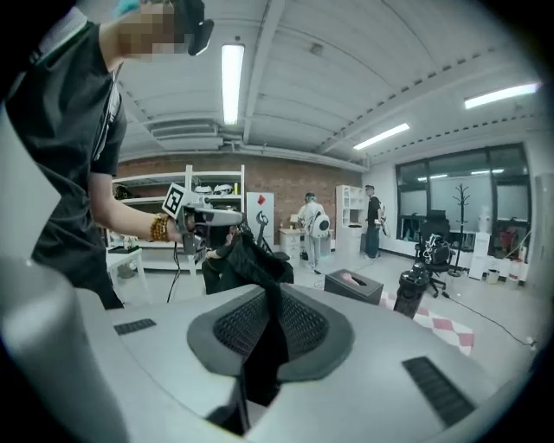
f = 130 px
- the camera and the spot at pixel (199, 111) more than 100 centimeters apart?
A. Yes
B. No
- A.
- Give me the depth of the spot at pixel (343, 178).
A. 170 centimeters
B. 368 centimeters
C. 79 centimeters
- B.
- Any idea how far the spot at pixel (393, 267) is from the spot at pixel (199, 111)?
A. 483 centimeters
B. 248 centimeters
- A.
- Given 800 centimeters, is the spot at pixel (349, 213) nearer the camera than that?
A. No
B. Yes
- B.
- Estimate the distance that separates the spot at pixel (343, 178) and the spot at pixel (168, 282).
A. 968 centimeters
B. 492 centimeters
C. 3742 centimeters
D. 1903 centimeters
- B.
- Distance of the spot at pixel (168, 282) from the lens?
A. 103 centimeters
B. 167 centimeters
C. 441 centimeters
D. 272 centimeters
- B.
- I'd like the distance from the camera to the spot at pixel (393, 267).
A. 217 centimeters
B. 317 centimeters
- A.
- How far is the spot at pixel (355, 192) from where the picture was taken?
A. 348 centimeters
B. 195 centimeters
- A.
